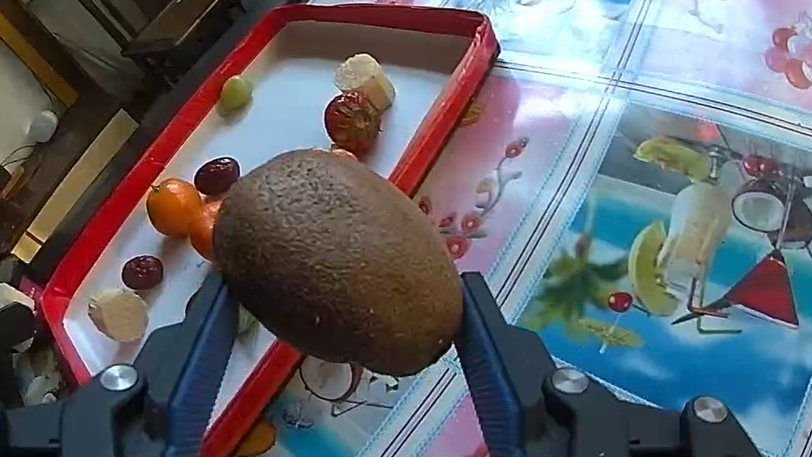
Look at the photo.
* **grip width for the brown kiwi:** 43 millimetres
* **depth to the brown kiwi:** 100 millimetres
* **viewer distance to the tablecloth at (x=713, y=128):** 179 millimetres
